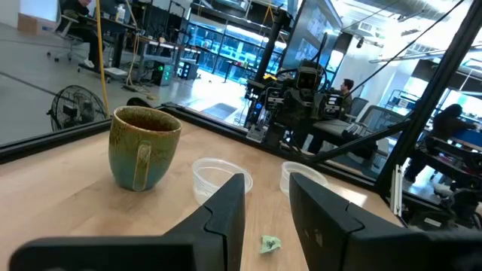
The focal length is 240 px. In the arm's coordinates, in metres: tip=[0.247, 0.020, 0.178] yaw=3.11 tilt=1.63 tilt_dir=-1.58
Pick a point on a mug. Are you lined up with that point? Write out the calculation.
Mug: pixel (141, 162)
Going straight down, the gripper lands: below the picture
Gap right in the picture ~ -0.118 m
Gap up in the picture ~ 0.210 m
Picture right, in the arm's axes = (cos(yaw), sin(yaw)) = (cos(3.11), sin(3.11)) = (-1.000, 0.032)
Picture up, in the arm's axes = (-sin(yaw), cos(yaw)) = (-0.032, -1.000)
Move = gap right * picture right + gap up * picture up = -0.118 * (-1.000, 0.032) + 0.210 * (-0.032, -1.000) = (0.111, -0.214) m
New position = tip + move = (0.247, 0.020) + (0.111, -0.214) = (0.358, -0.194) m
Distance to move = sqrt(0.111**2 + (-0.214)**2) = 0.241 m
Lined up (within 0.02 m)? 0.241 >= 0.02, so no
